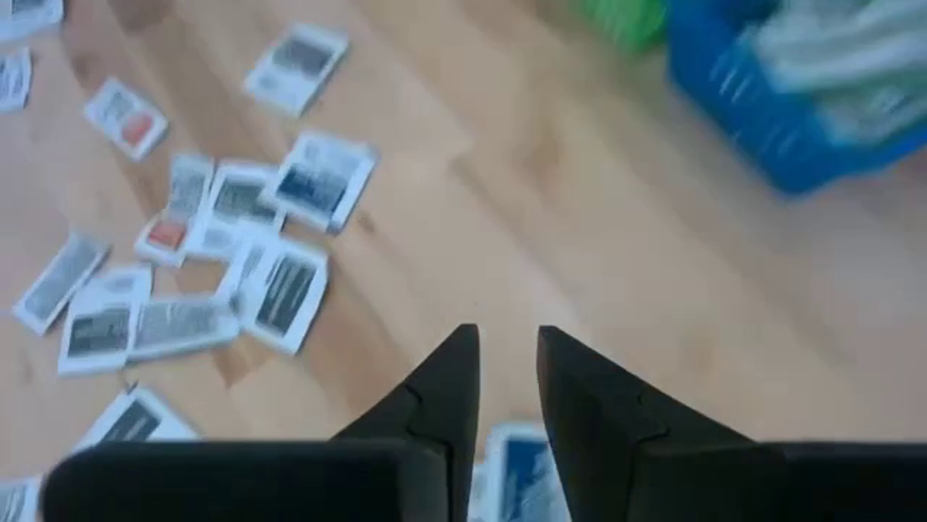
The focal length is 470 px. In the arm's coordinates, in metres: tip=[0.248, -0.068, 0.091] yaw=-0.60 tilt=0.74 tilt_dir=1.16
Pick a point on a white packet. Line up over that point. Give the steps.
White packet: at (313, 189)
Spot straight below the gripper: (528, 389)
Error right in the picture: about -0.112 m
Error up in the picture: about 0.107 m
Picture right, in the arm's axes = (cos(yaw), sin(yaw)) = (cos(-0.60), sin(-0.60)) = (0.825, -0.565)
Picture up, in the arm's axes = (-sin(yaw), cos(yaw)) = (0.565, 0.825)
Move = error right * picture right + error up * picture up = -0.112 * (0.825, -0.565) + 0.107 * (0.565, 0.825) = (-0.032, 0.152) m
Target = tip + move = (0.248, -0.068) + (-0.032, 0.152) = (0.216, 0.084) m
Distance to move = sqrt((-0.032)^2 + 0.152^2) = 0.155 m
Lined up to begin with (within 0.02 m)? 0.155 >= 0.02, so no
